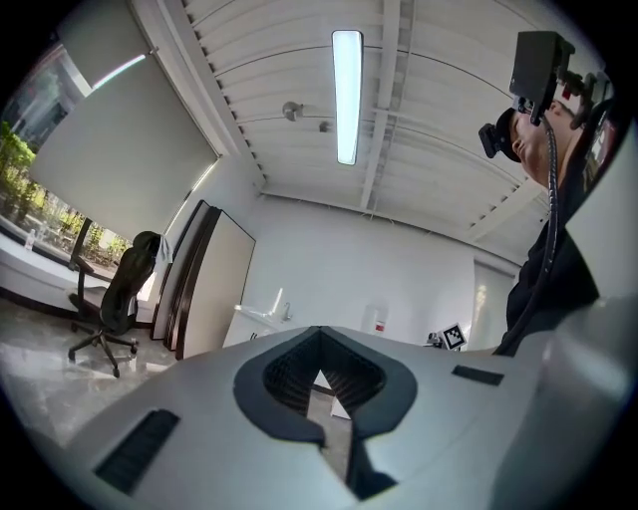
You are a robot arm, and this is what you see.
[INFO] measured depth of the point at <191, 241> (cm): 154
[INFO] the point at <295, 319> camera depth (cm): 200
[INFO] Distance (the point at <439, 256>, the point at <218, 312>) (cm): 341
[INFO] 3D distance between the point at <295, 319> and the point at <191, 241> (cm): 171
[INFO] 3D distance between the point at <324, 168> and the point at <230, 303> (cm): 239
